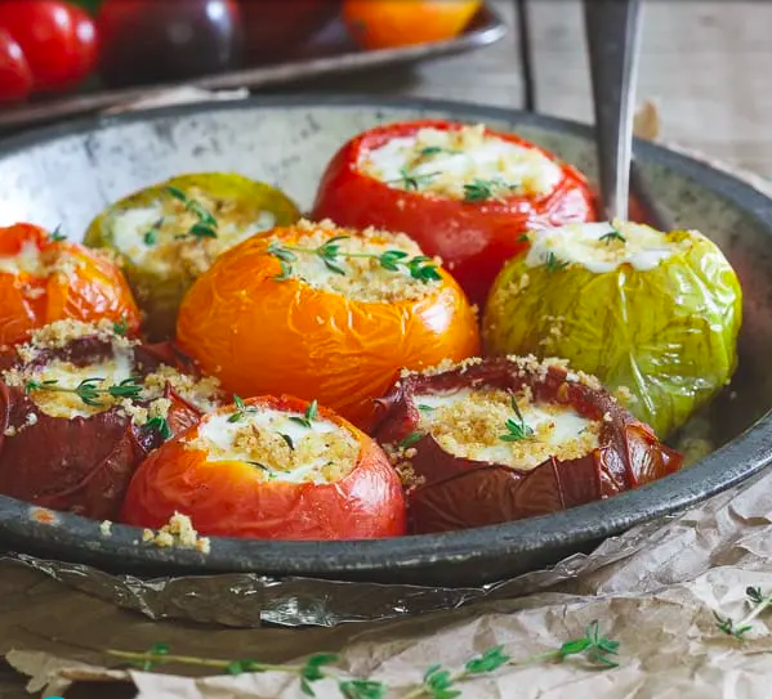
the thyme sprig located at [338, 255] distance to camera: 495 millimetres.
the thyme sprig located at [338, 255]_width: 10 millimetres.
the orange tomato in background located at [316, 330] observed depth: 479 millimetres.
viewer distance to the dark red stuffed tomato located at [511, 442]: 452 millimetres.
physical length of the yellow-green tomato located at [625, 314]: 62 millimetres.
